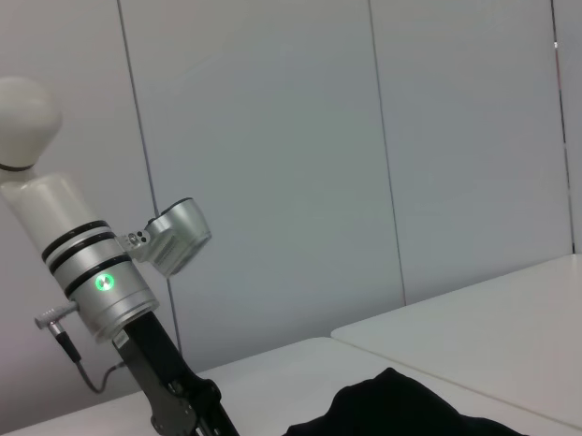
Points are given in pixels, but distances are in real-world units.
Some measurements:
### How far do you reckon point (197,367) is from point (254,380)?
0.160 m

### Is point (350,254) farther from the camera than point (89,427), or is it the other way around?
point (350,254)

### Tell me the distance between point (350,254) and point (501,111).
0.396 m

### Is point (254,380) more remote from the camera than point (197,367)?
no

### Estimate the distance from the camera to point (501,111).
1.037 m

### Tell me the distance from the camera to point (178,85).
0.803 m

